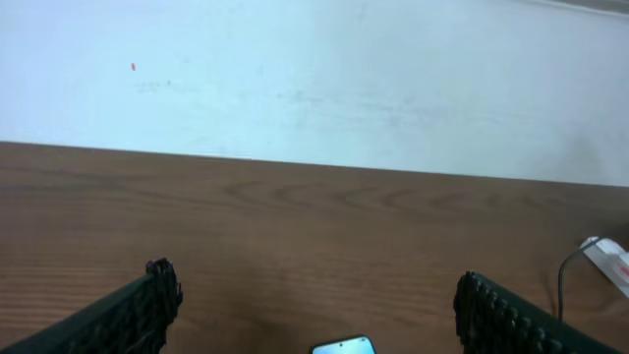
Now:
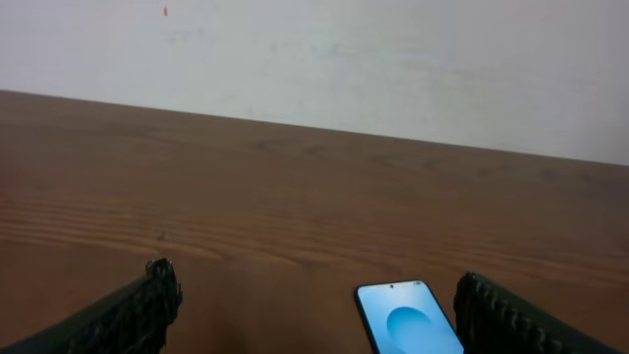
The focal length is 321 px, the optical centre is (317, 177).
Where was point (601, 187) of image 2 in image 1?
[541, 212]
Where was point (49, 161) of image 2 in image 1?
[35, 230]
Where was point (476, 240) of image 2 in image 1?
[419, 285]
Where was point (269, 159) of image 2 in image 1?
[241, 207]
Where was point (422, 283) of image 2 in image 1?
[366, 339]
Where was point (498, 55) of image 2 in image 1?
[453, 96]
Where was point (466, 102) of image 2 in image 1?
[425, 136]
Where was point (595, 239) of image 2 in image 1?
[522, 274]
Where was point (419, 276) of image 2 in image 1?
[365, 331]
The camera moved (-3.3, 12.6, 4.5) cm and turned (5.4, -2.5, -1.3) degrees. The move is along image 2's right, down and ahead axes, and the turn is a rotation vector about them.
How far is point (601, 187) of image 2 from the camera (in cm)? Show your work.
In image 1: (541, 212)
Lens distortion: small
Without the rotation = (541, 212) rotated by (-5.4, 2.5, 1.3) degrees = (565, 250)
Disparity in y = 250 − 187 = 63 px
Pixels from centre = 250 − 177 = 73 px
Depth = (focal length × move down − pixels from centre × move ahead) / disparity = (321 × 12.6 − 73 × 4.5) / 63 = (4044.6 − 328.5) / 63 = 3716.1 / 63 = 59.0 cm
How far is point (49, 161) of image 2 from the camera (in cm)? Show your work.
In image 1: (35, 230)
Lens distortion: small
Without the rotation = (35, 230) rotated by (-5.4, 2.5, 1.3) degrees = (53, 253)
Disparity in y = 253 − 161 = 92 px
Pixels from centre = 253 − 177 = 76 px
Depth = (focal length × move down − pixels from centre × move ahead) / disparity = (321 × 12.6 − 76 × 4.5) / 92 = (4044.6 − 342) / 92 = 3702.6 / 92 = 40.2 cm
